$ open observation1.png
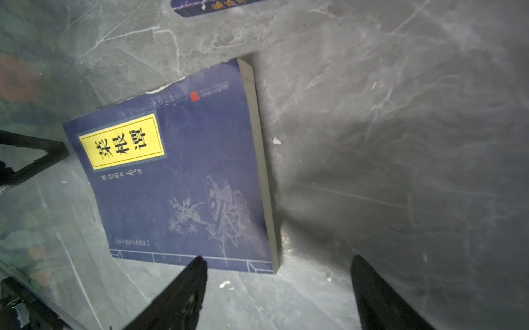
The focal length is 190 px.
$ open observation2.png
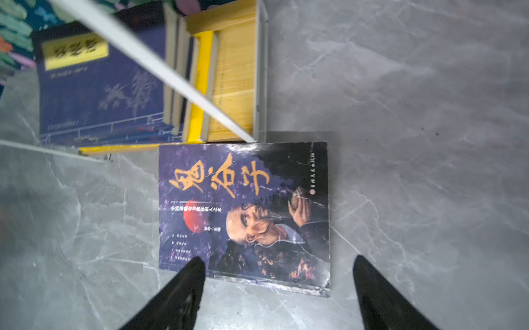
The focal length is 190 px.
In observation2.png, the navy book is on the left.
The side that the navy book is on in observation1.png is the left.
